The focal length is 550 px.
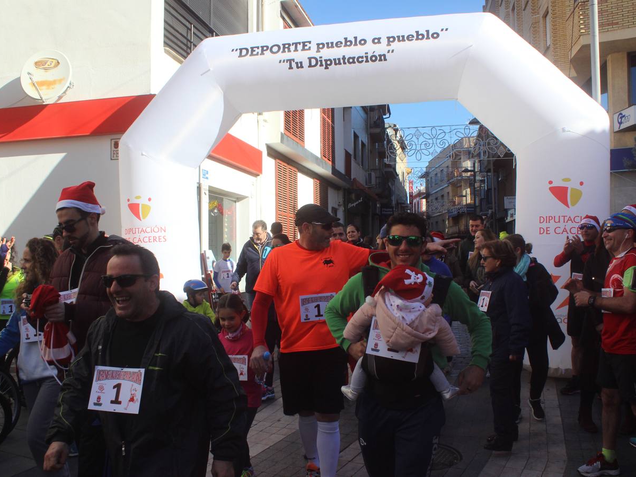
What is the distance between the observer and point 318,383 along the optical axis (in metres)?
3.85

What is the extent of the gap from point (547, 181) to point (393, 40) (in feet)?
9.23

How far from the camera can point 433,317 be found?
262 cm

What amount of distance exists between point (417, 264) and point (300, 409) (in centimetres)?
161

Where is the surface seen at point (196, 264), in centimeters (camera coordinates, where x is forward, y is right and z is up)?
(820, -182, -39)

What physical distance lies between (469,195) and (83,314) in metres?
62.2

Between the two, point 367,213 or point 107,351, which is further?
point 367,213

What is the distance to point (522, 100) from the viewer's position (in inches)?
283

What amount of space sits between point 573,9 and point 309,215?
54.9 feet

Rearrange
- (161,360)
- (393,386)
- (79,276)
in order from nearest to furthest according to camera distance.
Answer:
(161,360)
(393,386)
(79,276)

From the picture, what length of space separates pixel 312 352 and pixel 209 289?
5667 mm

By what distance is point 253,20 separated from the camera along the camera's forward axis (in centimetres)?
1489

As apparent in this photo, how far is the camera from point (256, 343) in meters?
3.93

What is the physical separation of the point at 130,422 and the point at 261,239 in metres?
5.61

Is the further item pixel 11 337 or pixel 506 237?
pixel 506 237

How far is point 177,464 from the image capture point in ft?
7.47

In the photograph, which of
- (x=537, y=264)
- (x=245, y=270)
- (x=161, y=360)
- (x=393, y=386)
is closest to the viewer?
(x=161, y=360)

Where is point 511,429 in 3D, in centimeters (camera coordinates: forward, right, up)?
(456, 160, -158)

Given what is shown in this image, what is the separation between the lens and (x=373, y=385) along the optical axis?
2848mm

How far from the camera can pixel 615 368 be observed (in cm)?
394

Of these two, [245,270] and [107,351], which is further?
[245,270]

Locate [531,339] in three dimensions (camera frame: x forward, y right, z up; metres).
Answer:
(5.23, 2.03, -0.97)

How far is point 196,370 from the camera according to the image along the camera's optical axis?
2.33m
